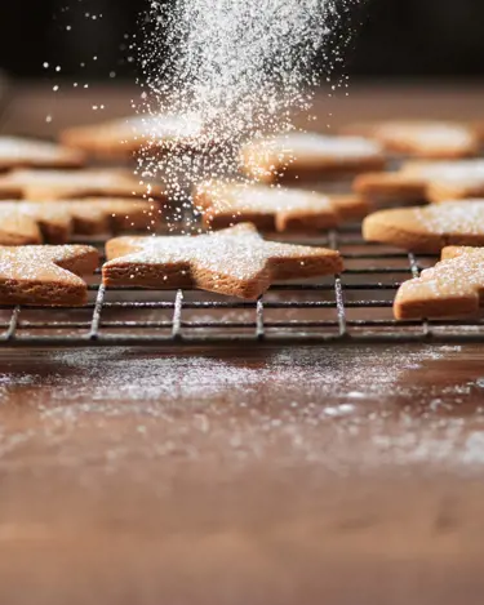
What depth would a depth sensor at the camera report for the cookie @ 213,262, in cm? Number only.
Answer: 50.4
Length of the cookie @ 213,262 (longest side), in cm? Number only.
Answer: 7.2
